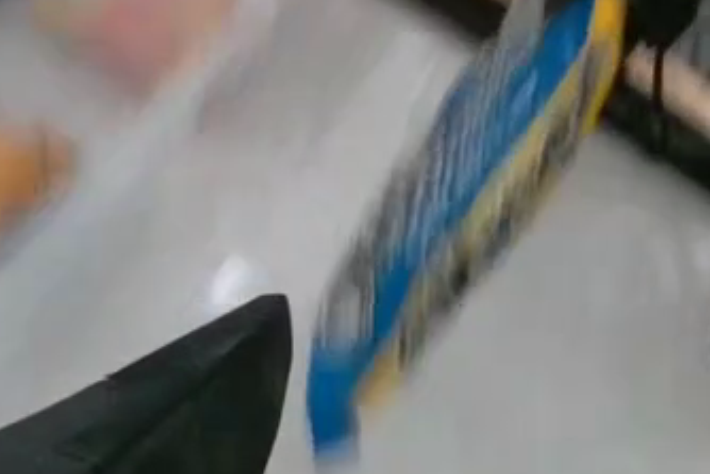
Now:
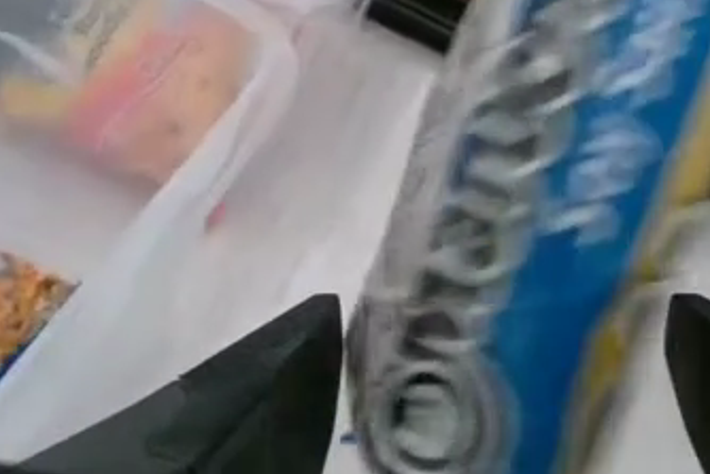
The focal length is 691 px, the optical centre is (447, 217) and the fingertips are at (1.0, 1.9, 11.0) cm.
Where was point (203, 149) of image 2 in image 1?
[192, 63]
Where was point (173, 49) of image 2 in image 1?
out of view
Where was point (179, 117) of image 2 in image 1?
[180, 29]
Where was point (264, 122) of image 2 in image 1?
[247, 42]
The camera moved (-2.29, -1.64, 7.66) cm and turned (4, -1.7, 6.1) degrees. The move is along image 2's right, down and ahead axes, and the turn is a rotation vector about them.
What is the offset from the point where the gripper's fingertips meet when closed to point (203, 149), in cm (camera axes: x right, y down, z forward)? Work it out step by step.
Match in image 1: (192, 63)
Lens distortion: small
Corrected for the turn = (192, 63) rotated by (-4, 1.7, -6.1) degrees = (206, 140)
Disparity in y = 140 - 149 = -9 px, too small to triangulate
Estimated depth ≈ 17.5 cm
Right of the camera = (x - centre x) · depth / focal length = (203 - 447) · 17.5 / 691 = -6.2 cm
Down from the camera = (y - centre y) · depth / focal length = (149 - 217) · 17.5 / 691 = -1.7 cm
Offset = (right, down, depth) - fingertips = (-6.2, -1.7, 17.5) - (1.0, 1.9, 11.0) = (-7.2, -3.6, 6.5) cm
Would closing now pinch that exact spot? no
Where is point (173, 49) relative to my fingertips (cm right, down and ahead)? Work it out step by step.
Match in image 1: out of view, so can't triangulate
Estimated depth ≈ 24.9 cm
Right of the camera = (x - centre x) · depth / focal length = (173 - 447) · 24.9 / 691 = -9.9 cm
Down from the camera = (y - centre y) · depth / focal length = (49 - 217) · 24.9 / 691 = -6.1 cm
Offset = (right, down, depth) - fingertips = (-9.9, -6.1, 24.9) - (1.0, 1.9, 11.0) = (-10.9, -8.0, 13.9) cm
Would closing now pinch that exact spot? no
